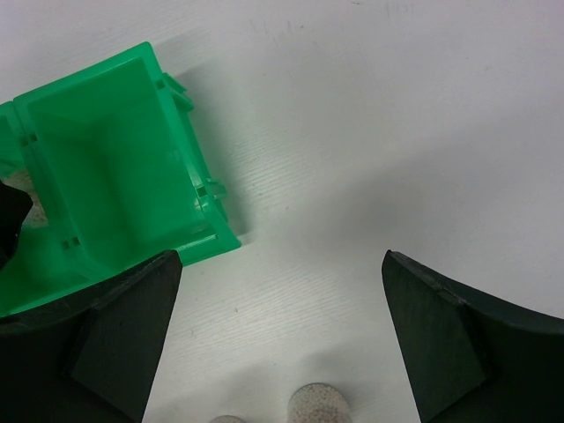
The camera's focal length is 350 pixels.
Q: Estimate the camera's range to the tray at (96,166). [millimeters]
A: Around 336 mm.
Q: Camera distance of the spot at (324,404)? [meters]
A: Around 0.324 m.
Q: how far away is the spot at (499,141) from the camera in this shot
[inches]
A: Around 12.8 in.
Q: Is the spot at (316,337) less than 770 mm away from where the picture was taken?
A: Yes.
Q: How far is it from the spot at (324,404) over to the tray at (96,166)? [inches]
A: Around 12.4 in.
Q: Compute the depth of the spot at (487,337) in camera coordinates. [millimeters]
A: Around 71 mm.
